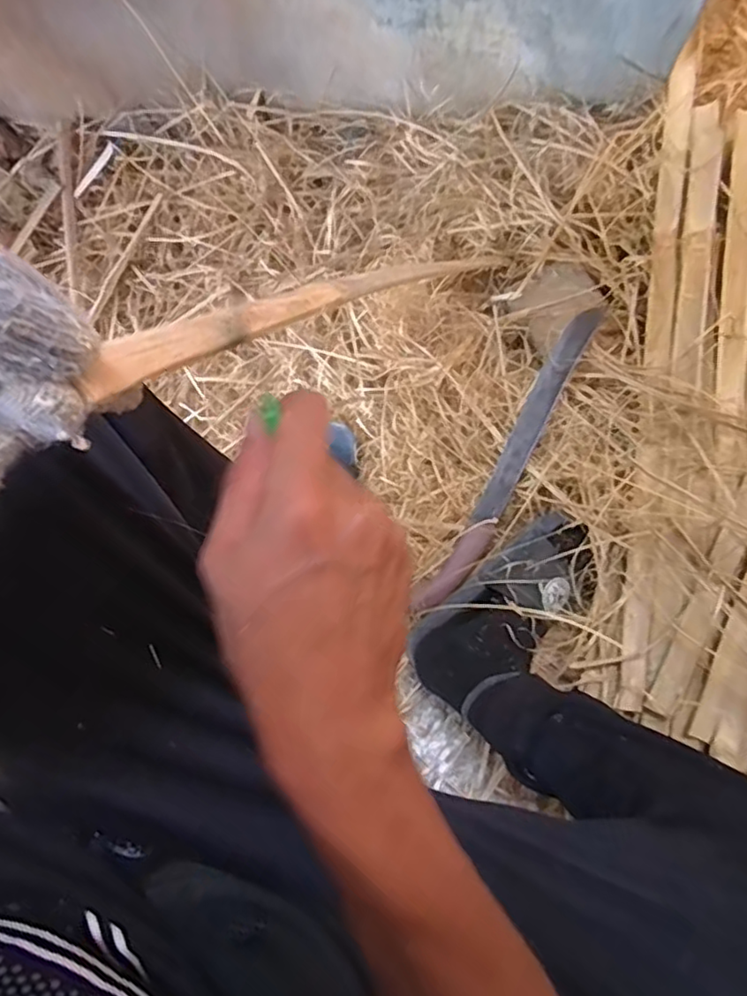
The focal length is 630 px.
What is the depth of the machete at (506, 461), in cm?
70.7
